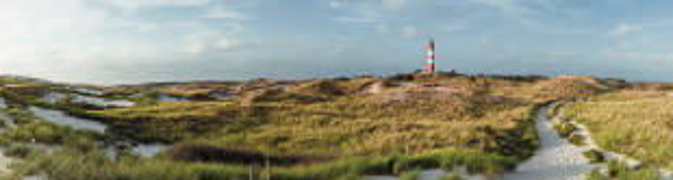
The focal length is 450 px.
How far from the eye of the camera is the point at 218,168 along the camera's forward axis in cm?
1087

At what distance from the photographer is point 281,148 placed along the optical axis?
20.3m

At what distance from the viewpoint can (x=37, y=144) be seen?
522 inches

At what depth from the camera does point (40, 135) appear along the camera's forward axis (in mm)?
14356

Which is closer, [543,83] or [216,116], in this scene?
[216,116]

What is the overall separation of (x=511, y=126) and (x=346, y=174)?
17844 millimetres

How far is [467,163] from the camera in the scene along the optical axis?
14459 mm

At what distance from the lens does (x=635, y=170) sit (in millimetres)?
14944

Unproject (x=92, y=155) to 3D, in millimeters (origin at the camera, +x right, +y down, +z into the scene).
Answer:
(-6228, 1706, 10451)

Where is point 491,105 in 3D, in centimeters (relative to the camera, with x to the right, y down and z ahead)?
(1217, 122, 4404)

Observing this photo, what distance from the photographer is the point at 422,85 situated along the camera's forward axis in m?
59.6

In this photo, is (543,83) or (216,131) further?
(543,83)

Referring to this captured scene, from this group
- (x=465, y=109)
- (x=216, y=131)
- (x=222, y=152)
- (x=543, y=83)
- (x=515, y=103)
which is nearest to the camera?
(x=222, y=152)

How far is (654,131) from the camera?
78.3 feet

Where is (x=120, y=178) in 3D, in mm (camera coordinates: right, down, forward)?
(-4087, 1712, 7887)

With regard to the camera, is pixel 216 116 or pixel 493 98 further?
pixel 493 98

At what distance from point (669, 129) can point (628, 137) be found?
4.91 meters

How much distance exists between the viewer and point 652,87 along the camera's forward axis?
86.0 m

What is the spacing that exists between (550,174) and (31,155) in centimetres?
1463

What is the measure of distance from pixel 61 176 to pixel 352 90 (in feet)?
177

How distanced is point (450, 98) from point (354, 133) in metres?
25.8

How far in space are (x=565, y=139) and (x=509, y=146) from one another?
14.8ft

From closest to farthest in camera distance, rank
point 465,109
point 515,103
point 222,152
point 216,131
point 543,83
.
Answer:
point 222,152, point 216,131, point 465,109, point 515,103, point 543,83
